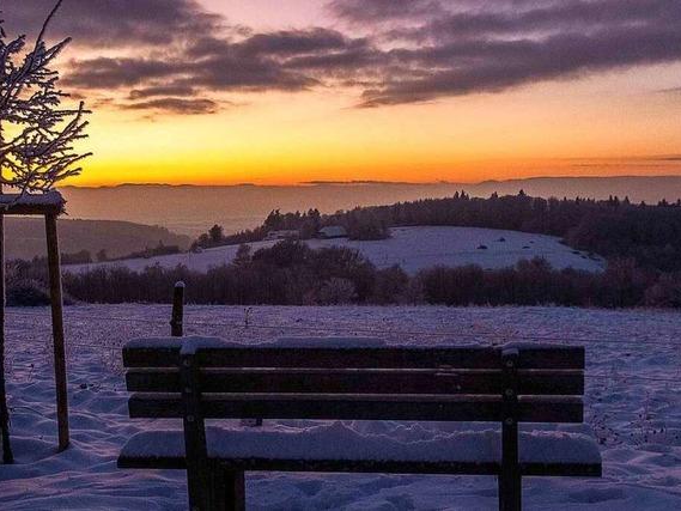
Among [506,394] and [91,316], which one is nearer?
[506,394]

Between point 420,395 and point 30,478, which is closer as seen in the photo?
point 420,395

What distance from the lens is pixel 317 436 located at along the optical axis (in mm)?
4445

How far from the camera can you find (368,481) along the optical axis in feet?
18.4

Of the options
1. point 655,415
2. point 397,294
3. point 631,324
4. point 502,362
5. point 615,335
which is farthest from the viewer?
point 397,294

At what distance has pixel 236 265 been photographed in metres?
54.4

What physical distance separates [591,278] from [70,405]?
154 ft

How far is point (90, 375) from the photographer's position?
33.1ft

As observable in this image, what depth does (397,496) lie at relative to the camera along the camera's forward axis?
207 inches

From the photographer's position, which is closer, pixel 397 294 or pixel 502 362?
pixel 502 362

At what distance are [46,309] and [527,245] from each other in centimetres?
6314

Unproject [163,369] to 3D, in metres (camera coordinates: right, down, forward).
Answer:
(-1.05, 0.68, 4.38)

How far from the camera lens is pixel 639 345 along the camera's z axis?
43.6 ft

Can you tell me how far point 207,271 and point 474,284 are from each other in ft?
58.6

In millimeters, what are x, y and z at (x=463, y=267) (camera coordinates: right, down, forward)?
(8666, 844, 51757)

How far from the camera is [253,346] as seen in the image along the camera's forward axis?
424cm

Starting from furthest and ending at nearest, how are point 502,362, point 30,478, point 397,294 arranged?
1. point 397,294
2. point 30,478
3. point 502,362

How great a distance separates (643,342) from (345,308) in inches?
487

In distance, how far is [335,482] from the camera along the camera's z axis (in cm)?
559

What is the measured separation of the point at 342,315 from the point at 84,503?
1625cm

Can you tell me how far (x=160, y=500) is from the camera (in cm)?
519

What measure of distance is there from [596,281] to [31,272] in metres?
35.4

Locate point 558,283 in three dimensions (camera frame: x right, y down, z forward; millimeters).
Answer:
(14719, 1863, 49762)
